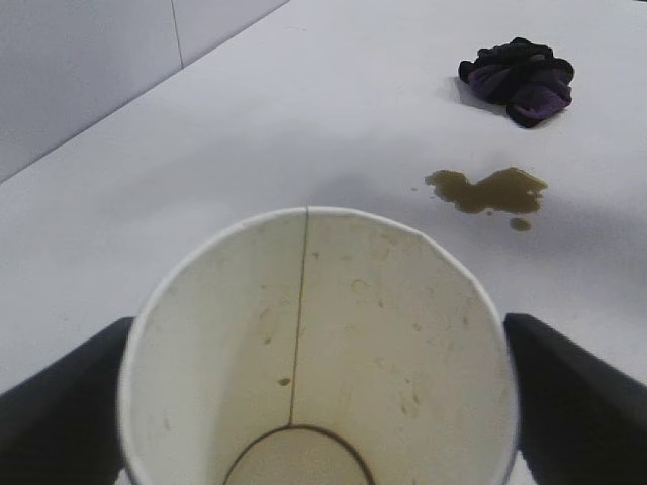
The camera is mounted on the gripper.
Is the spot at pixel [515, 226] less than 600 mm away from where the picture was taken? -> yes
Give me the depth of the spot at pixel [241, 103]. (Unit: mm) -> 359 mm
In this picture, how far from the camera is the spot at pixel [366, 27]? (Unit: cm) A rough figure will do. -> 43 cm
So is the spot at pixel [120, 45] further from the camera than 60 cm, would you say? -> no
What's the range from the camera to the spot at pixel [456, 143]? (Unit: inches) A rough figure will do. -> 13 in
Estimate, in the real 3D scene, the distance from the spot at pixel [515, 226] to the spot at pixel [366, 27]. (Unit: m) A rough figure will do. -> 0.23 m
